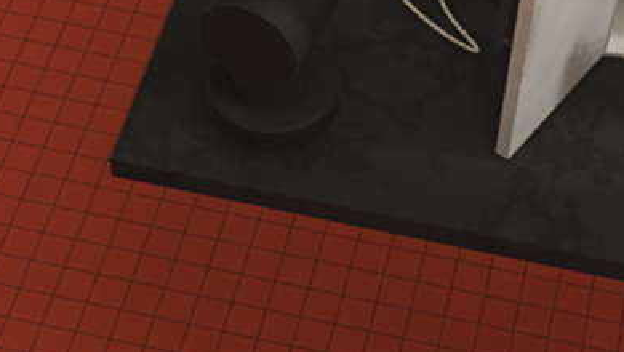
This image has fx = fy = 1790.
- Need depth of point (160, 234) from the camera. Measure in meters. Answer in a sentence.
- The distance between the lens and point (160, 234) is 2.36m.
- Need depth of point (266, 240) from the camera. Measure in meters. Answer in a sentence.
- The distance between the lens and point (266, 240) is 2.35m.
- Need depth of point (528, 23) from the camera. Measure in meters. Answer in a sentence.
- The distance between the lens and point (528, 23) is 1.51m.
